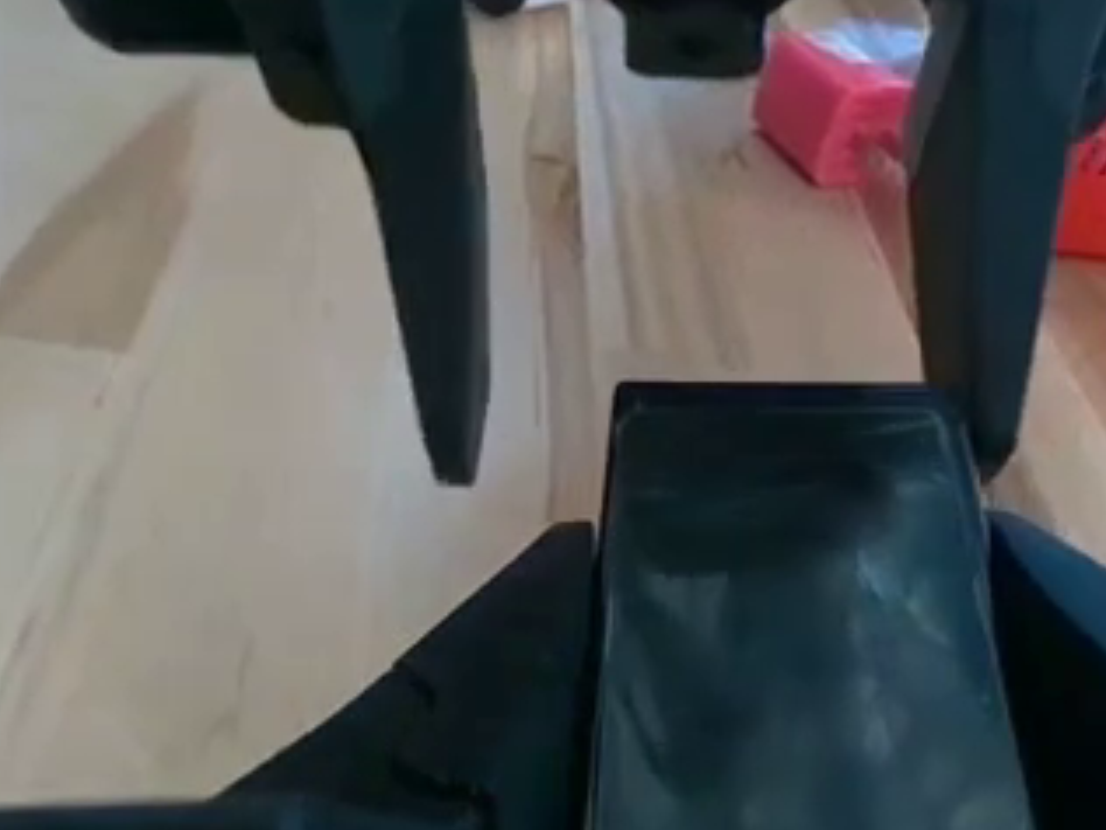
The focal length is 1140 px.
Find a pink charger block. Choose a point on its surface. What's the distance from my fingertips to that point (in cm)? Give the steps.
Where the fingertips would meet: at (809, 562), depth ≈ 10.9 cm
Pink charger block: at (831, 103), depth ≈ 33.7 cm
Forward = object depth − fingertip depth = 33.7 − 10.9 = 22.8 cm
Right of the fingertips ≈ 2.9 cm
Down from the fingertips ≈ -9.7 cm
Distance = √(forward² + right² + down²) = √(22.8² + 2.9² + (-9.7)²) = 24.9 cm
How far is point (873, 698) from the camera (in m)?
0.083
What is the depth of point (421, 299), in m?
0.115
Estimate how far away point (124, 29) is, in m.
0.164
